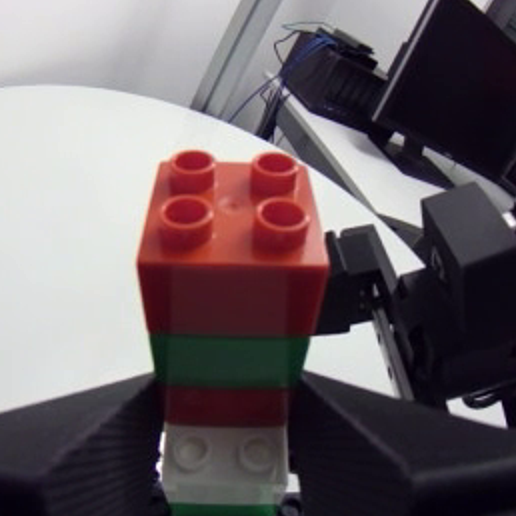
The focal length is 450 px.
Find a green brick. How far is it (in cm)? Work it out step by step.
Pixel: (247, 363)
Endpoints: (154, 359), (302, 364)
Size in pixels = √((302 − 154)² + (364 − 359)²) = 148 px
Physical size ≈ 3.1 cm
Distance from the camera = focal length × physical size ÷ size in pixels = 450 × 3.1 ÷ 148 = 9.4 cm
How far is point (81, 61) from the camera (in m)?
0.817
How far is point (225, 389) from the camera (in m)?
0.098
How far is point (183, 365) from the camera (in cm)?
9.2
